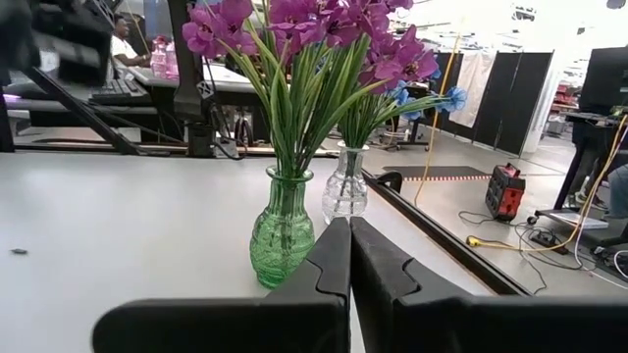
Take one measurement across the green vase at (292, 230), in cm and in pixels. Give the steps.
True span ≈ 6.7 cm
Edge pixels: (255, 222), (313, 235)
Apparent span = sqrt((313 - 255)^2 + (235 - 222)^2) = 59 px
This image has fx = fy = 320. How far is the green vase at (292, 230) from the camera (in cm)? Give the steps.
Depth = focal length * true span / apparent span = 320 * 6.7 / 59 = 36.3 cm
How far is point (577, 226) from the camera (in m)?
2.73
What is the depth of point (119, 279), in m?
0.33
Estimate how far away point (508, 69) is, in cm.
518.1
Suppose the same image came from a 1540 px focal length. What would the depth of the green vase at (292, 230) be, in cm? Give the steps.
Depth = focal length * true span / apparent span = 1540 * 6.7 / 59 = 174.9 cm
